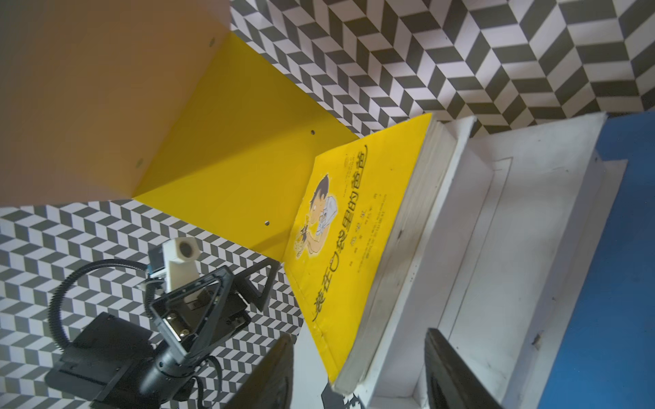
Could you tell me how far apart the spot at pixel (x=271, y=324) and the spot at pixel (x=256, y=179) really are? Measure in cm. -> roughly 58.4cm
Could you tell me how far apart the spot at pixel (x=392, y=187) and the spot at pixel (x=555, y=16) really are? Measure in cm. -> roughly 22.7cm
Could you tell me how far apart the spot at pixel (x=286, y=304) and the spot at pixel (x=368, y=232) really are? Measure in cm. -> roughly 66.4cm
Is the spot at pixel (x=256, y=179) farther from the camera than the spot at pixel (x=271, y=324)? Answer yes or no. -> no
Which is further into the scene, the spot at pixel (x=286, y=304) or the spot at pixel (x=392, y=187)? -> the spot at pixel (x=286, y=304)
